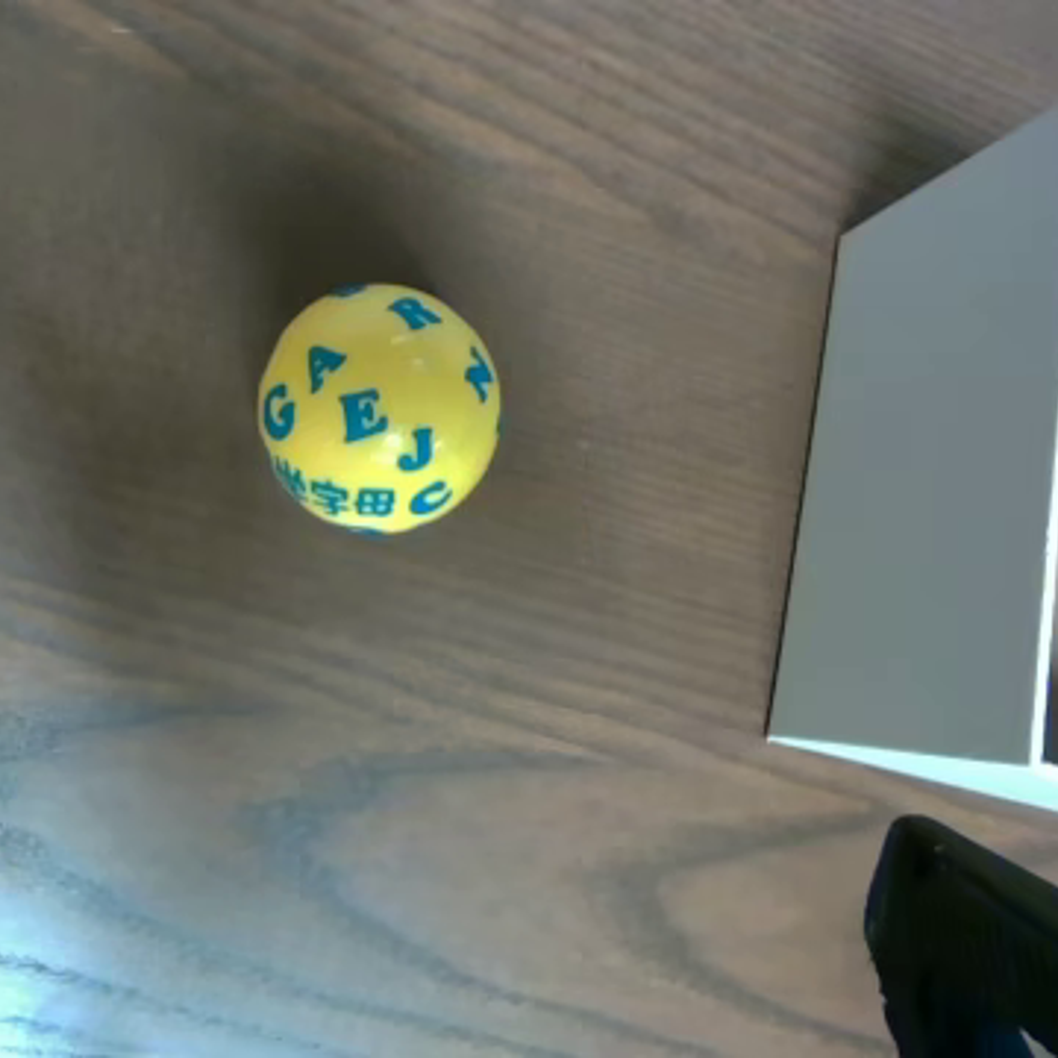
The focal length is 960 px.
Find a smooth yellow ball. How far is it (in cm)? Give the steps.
Position in the image: (377, 395)
Edge pixels: (379, 286), (379, 530)
Apparent size = 530 - 286 = 244 px
Physical size: about 6.2 cm
Depth = focal length * physical size / apparent size = 960 * 6.2 / 244 = 24.4 cm
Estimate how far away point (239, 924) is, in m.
0.267
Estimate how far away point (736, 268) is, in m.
0.338
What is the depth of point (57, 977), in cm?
25.3
